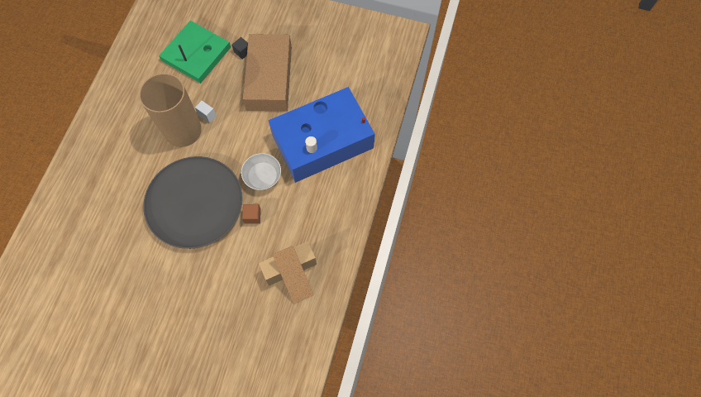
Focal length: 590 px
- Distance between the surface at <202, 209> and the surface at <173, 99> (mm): 254 mm
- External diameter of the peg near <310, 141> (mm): 23 mm
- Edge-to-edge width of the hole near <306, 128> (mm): 23 mm
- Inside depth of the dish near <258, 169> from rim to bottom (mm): 22 mm
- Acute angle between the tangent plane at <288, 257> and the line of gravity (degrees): 46 degrees
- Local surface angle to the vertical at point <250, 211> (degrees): 90 degrees
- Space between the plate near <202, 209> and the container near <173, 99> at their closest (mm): 38 mm
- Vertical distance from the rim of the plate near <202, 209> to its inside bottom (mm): 18 mm
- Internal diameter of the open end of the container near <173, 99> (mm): 86 mm
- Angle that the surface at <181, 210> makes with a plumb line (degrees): 90 degrees
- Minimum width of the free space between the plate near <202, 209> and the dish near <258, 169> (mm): 11 mm
